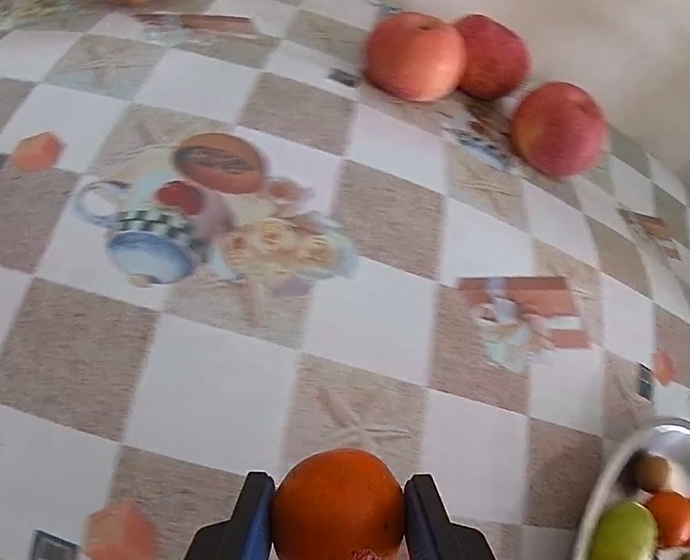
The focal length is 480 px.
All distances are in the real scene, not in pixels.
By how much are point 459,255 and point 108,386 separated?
0.202m

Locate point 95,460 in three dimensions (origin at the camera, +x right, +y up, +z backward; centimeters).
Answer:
(-10.0, -6.9, -16.2)

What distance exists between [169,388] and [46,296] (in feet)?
0.242

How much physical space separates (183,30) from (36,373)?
0.261 meters

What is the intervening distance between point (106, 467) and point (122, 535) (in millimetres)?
28

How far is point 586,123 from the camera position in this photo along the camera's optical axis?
322 mm

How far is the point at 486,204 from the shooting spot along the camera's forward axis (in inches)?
11.99

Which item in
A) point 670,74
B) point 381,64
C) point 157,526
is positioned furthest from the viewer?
point 670,74

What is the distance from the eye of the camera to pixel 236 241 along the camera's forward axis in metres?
0.233

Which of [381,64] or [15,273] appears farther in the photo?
[381,64]

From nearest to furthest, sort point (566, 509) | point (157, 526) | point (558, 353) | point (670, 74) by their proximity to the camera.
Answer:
point (157, 526)
point (566, 509)
point (558, 353)
point (670, 74)

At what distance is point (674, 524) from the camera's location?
21.2 cm

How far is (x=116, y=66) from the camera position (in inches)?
10.37

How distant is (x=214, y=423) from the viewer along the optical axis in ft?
0.614

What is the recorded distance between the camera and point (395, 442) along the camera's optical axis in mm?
212

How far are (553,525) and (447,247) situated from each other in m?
0.170

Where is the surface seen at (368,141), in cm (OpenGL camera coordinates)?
(1.5, 8.8, -29.4)

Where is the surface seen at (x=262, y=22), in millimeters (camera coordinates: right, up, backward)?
(-64, 211, -343)

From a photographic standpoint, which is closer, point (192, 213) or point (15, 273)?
point (15, 273)

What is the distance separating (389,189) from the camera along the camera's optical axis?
280 mm

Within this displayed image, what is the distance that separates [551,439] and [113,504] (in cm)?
22.9

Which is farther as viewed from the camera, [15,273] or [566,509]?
[566,509]

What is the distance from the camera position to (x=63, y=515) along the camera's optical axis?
146mm
